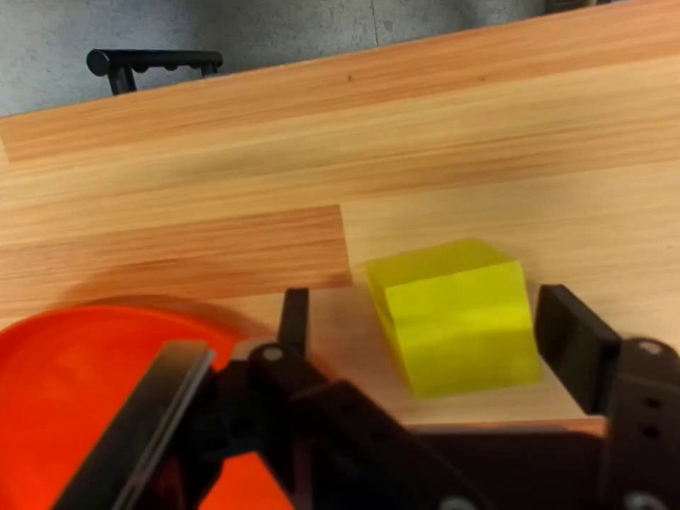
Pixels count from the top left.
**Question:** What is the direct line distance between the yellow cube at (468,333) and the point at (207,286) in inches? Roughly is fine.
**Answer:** approx. 4 in

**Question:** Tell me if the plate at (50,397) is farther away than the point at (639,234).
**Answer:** yep

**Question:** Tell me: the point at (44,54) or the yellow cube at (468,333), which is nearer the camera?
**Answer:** the yellow cube at (468,333)

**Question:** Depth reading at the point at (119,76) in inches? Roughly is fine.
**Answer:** approx. 14 in

